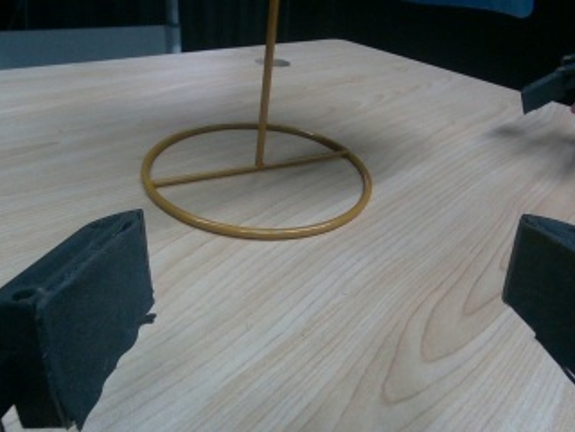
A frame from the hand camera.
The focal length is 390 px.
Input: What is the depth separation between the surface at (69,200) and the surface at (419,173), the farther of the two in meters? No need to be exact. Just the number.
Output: 0.07
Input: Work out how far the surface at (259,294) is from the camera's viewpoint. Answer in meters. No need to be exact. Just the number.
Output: 0.18
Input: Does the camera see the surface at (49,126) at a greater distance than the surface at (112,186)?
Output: yes
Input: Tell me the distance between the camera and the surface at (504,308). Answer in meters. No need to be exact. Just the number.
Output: 0.19
